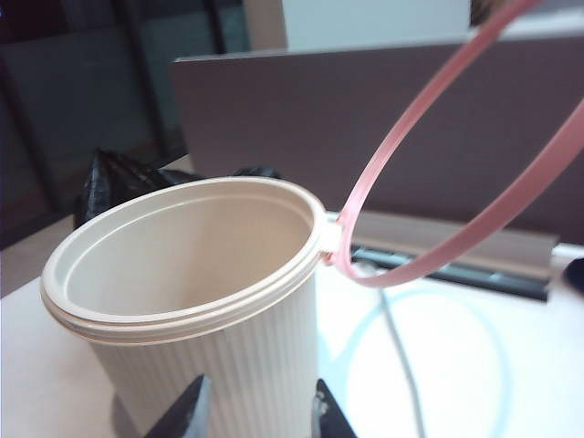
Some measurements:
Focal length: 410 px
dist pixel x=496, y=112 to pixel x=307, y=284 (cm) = 47
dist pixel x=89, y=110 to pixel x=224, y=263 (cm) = 304
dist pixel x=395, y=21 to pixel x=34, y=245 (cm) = 252
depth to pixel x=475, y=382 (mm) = 506
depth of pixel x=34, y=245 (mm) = 2654
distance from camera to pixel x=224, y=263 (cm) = 50
